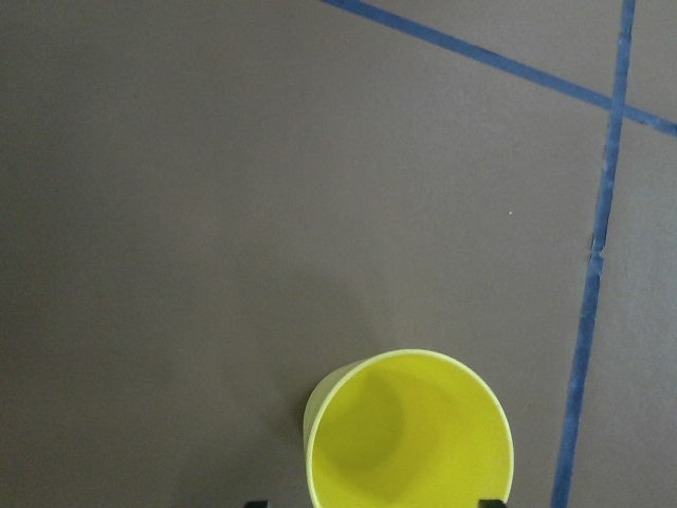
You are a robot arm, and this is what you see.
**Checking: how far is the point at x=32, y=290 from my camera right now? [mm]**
Depth: 230 millimetres.

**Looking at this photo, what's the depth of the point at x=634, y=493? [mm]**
Somewhere near 281 millimetres.

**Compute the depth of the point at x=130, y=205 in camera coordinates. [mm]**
Its depth is about 245 millimetres.

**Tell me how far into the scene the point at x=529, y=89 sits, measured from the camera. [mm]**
Estimated at 306 millimetres.

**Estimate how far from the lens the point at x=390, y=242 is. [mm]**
270 millimetres or so.

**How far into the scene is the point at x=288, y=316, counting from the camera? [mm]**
Close to 252 millimetres.

